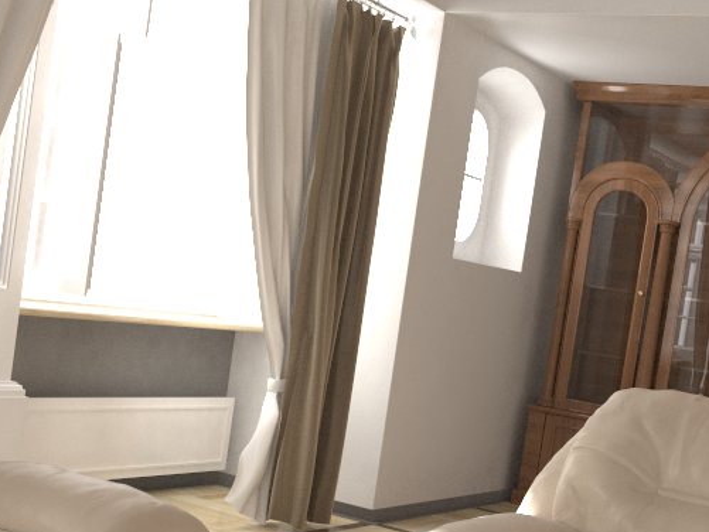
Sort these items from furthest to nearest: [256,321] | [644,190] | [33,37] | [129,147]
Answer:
1. [644,190]
2. [256,321]
3. [129,147]
4. [33,37]

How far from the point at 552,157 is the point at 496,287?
0.87m

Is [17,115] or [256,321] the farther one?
[256,321]

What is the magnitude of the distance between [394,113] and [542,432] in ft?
6.64

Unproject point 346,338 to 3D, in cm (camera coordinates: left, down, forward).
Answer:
(4, 32, 542)

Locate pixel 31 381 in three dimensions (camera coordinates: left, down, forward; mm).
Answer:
(1283, 460, 4993)

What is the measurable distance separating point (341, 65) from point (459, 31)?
844 mm

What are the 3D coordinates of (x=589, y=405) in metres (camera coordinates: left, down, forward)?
(-1.25, 0.74, 6.62)

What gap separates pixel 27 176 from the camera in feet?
14.4

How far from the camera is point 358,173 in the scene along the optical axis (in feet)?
17.7

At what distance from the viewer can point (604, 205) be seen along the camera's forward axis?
669cm

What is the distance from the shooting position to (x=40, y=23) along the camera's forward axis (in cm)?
387

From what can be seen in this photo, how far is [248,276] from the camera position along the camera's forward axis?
6.08 metres

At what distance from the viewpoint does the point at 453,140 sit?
230 inches

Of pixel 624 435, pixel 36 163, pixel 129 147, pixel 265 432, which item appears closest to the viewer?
pixel 624 435

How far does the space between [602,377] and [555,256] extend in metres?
0.78

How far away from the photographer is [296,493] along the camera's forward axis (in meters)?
5.15

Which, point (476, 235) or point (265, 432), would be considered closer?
point (265, 432)

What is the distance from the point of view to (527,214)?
6.67 metres

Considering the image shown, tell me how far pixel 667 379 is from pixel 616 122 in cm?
139

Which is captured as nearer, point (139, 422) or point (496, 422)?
point (139, 422)

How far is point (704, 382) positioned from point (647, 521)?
3573mm

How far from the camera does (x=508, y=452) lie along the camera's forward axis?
22.3ft
